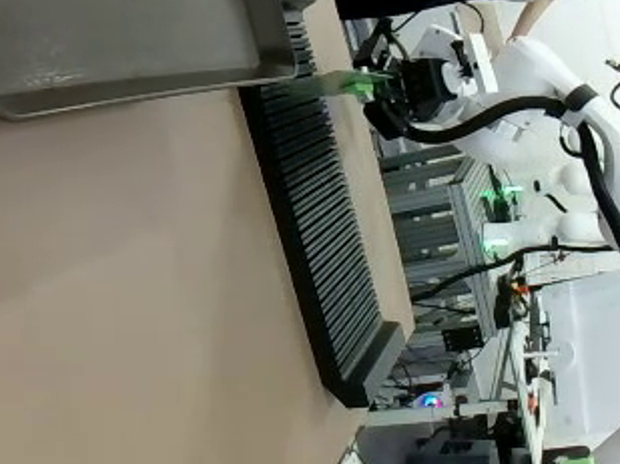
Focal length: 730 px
Which is the more faraway one, the slotted rack seen at (324, 252) or pixel (5, 272)? Return JSON.

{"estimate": "slotted rack seen at (324, 252)"}

Which is the more faraway one, pixel (332, 322) or pixel (564, 304)? Return JSON.

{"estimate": "pixel (564, 304)"}

Which is the more faraway one, pixel (97, 368) or pixel (474, 217)? Return JSON.

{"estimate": "pixel (474, 217)"}

Give me the range from the camera to pixel (556, 420). I need it in cm. Return JSON.

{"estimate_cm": 272}

I need the actual distance from the slotted rack seen at (324, 252) to pixel (556, 420), not the on-screen one. I need it in cm. Return JSON.

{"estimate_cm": 226}

